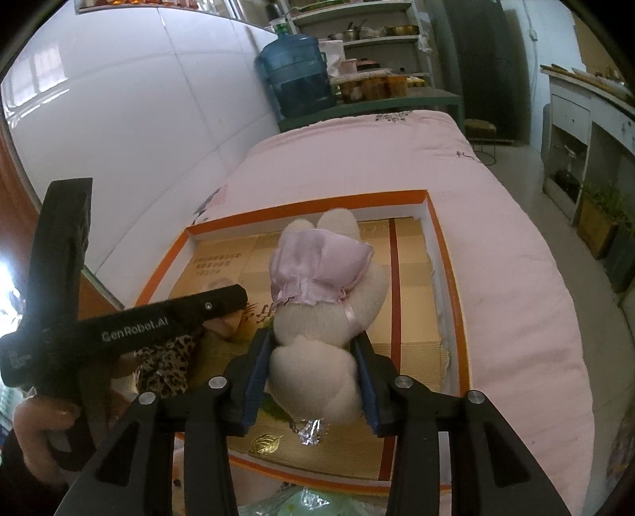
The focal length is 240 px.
Question: From where this photo was taken, how far away is the spot at x=250, y=448?
a: 19 cm
b: 13 cm
Answer: b: 13 cm

Question: Tell me the distance from the viewpoint to the spot at x=214, y=75.
a: 101 cm
b: 50 cm
Answer: b: 50 cm

Question: i need the depth for the spot at x=440, y=244
a: 17 cm
b: 45 cm
c: 10 cm
d: 27 cm
Answer: a: 17 cm

Question: Which is nearer to us in this shot, the spot at x=228, y=156 or the spot at x=456, y=330?
a: the spot at x=456, y=330
b: the spot at x=228, y=156
Answer: a: the spot at x=456, y=330

